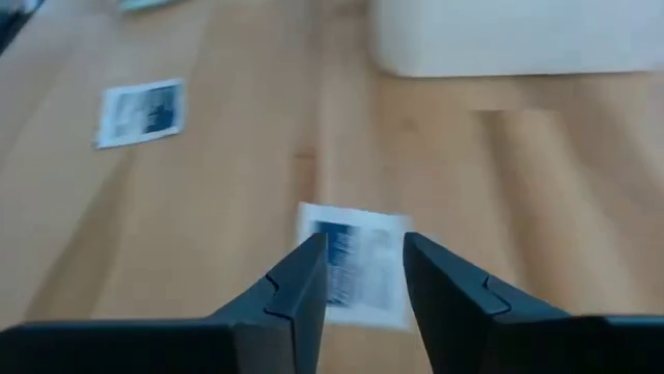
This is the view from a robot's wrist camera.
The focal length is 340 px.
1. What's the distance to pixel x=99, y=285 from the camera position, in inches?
5.9 in
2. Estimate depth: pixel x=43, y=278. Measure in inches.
5.9 in
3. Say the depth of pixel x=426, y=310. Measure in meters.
0.085 m
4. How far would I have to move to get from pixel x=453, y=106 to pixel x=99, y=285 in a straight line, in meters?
0.204 m
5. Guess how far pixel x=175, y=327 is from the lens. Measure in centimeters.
3.5 cm
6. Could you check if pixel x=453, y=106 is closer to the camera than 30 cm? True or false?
true
